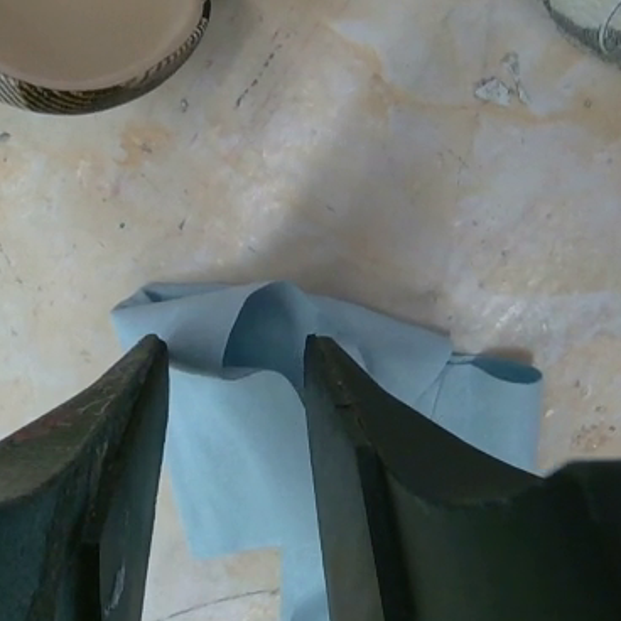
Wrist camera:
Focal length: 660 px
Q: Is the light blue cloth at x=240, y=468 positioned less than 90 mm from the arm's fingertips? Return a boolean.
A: True
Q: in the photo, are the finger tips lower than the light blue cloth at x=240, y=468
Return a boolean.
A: False
